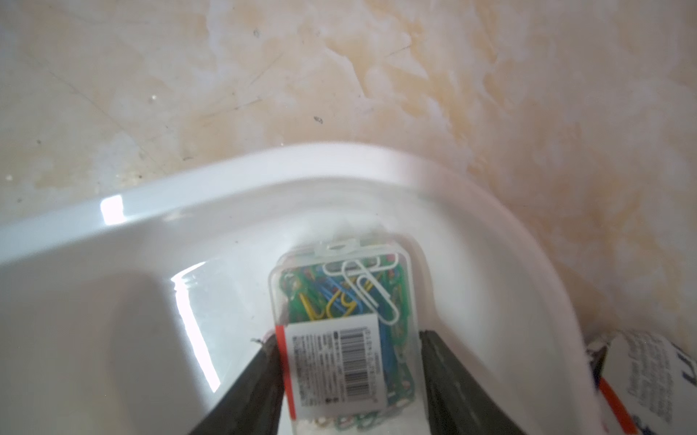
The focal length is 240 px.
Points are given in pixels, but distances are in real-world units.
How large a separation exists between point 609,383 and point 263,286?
14.4cm

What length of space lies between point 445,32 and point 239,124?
0.10 metres

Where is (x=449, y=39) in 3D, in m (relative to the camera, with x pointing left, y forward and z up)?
(-0.046, 0.110, 0.076)

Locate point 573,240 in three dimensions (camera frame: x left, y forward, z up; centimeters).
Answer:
(-11.1, 12.0, -1.0)

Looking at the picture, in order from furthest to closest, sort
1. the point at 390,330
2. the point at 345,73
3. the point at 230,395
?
the point at 345,73, the point at 390,330, the point at 230,395

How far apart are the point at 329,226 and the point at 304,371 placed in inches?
2.05

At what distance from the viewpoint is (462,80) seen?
0.11 meters

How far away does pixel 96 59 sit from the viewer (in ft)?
0.33

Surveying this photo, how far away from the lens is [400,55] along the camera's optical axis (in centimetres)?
10.9

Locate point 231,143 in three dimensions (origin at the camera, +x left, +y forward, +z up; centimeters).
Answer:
(5.1, 10.6, 3.0)

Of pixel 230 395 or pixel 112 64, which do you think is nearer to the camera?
pixel 230 395

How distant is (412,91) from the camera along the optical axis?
0.11 m

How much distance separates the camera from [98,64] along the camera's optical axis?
3.96 inches

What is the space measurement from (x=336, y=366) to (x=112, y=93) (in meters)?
0.14

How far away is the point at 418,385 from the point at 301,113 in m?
0.11

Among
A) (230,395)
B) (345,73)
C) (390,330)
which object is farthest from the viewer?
(345,73)

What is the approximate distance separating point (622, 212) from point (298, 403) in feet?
0.56

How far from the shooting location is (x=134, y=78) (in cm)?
10.2

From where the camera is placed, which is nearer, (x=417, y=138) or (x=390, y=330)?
(x=390, y=330)

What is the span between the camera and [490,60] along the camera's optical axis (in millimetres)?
112

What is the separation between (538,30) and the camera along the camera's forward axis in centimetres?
11.3

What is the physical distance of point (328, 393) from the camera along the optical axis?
0.09 m

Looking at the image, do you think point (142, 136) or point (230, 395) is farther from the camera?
point (142, 136)
